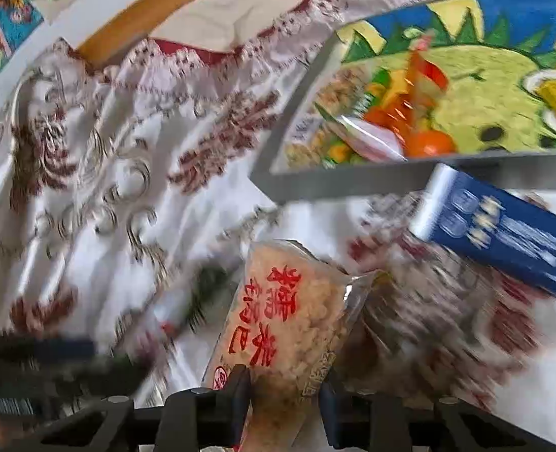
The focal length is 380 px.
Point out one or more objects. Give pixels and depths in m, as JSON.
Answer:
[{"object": "dark blue box", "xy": [548, 260], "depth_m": 0.149}, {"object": "grey cartoon-lined tray", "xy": [350, 184], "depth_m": 0.265}]

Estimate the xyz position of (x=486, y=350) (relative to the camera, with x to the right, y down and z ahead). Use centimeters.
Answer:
(10.1, 5.7, 15.6)

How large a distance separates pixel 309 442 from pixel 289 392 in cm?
7.5

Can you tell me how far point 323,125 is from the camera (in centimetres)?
30.5

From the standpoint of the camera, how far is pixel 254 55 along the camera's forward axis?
0.52m

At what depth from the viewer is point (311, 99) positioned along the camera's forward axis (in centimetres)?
37.1

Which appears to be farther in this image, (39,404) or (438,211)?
(438,211)

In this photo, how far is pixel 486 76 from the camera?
0.27 meters

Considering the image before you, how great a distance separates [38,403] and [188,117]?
17.50 inches

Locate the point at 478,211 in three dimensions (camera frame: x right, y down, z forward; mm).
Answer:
(106, -11, 182)

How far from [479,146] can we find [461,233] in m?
0.09

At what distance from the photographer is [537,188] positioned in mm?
181

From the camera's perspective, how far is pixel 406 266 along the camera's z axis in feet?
0.65

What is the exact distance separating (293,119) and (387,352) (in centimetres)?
24.7

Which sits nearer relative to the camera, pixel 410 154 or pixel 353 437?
pixel 353 437

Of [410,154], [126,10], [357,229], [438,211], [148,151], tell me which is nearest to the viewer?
[438,211]

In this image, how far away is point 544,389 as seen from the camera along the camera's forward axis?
13.2cm

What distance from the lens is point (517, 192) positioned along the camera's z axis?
0.619 ft
